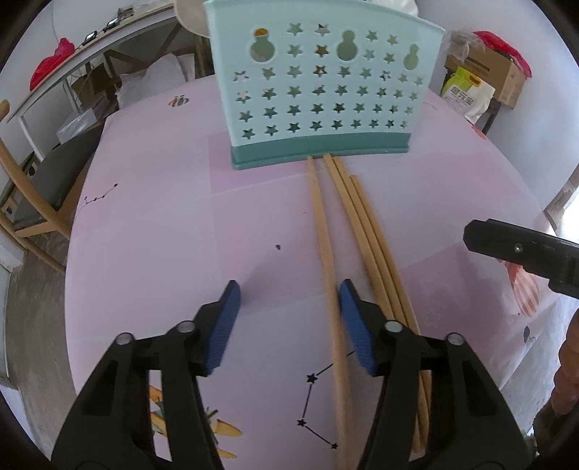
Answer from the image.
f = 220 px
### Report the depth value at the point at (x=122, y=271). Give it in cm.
13.0 cm

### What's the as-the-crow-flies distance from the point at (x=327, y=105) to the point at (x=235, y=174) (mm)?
95 mm

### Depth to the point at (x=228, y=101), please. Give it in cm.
13.4 cm

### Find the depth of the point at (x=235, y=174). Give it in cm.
18.1 cm

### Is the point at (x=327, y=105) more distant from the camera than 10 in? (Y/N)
N

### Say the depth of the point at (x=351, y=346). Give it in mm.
108 mm

